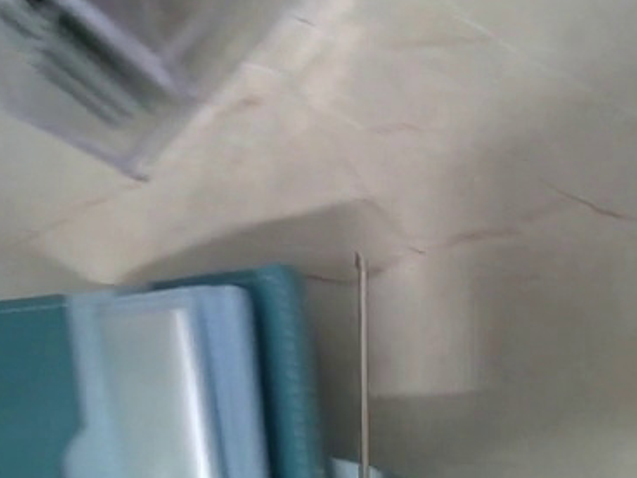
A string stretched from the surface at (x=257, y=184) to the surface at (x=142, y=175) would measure 4.1 cm.
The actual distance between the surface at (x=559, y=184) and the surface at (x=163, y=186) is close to 10.7 cm.
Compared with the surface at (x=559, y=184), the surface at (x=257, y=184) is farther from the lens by 4.2 cm.
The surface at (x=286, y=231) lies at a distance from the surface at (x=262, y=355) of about 3.7 cm.
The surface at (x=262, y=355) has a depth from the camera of 14.1 cm.
